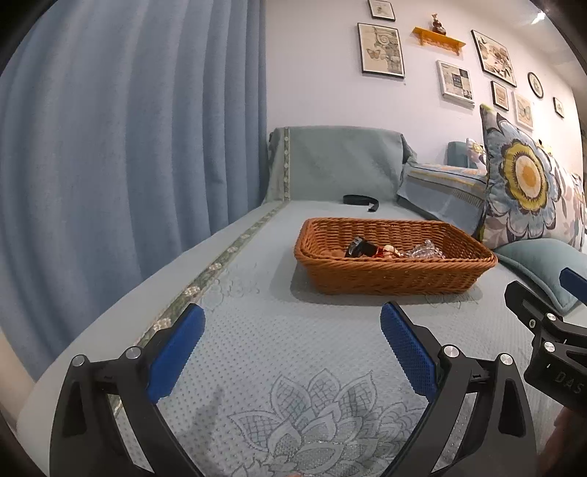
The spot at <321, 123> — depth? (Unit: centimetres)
Estimated at 129.3 cm.
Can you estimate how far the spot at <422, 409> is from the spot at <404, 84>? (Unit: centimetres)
About 168.7 cm apart.
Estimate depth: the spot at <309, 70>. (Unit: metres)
1.182 m, roughly.
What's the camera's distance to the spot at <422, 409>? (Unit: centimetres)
I'd say 11.7 cm.
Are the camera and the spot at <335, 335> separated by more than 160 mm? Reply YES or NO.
YES
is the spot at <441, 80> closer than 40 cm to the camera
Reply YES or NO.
NO
